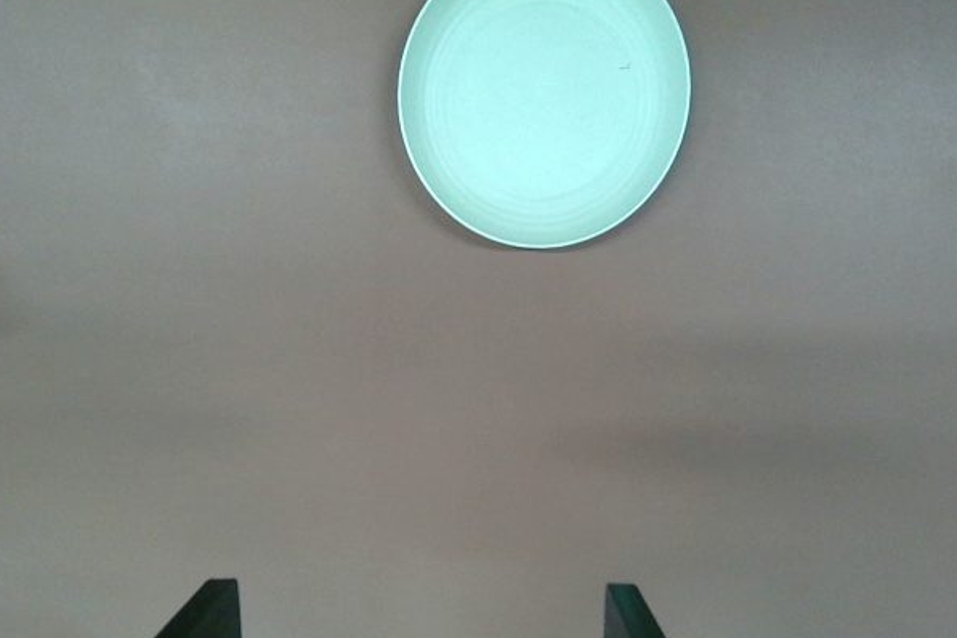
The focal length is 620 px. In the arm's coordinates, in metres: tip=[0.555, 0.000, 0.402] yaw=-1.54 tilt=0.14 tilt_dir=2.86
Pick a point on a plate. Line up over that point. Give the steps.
Plate: at (545, 92)
Spot straight below the gripper: (471, 328)
Error right in the picture ≈ 0.063 m
Error up in the picture ≈ 0.192 m
Picture right, in the arm's axes = (cos(yaw), sin(yaw)) = (cos(-1.54), sin(-1.54)) = (0.031, -1.000)
Picture up, in the arm's axes = (-sin(yaw), cos(yaw)) = (1.000, 0.031)
Move = error right × picture right + error up × picture up = 0.063 × (0.031, -1.000) + 0.192 × (1.000, 0.031) = (0.194, -0.057) m
Target = tip + move = (0.555, 0.000) + (0.194, -0.057) = (0.749, -0.057) m
Distance to move = √(0.194² + (-0.057)²) = 0.202 m
Already lined up (within 0.02 m)? 0.202 ≥ 0.02, so no
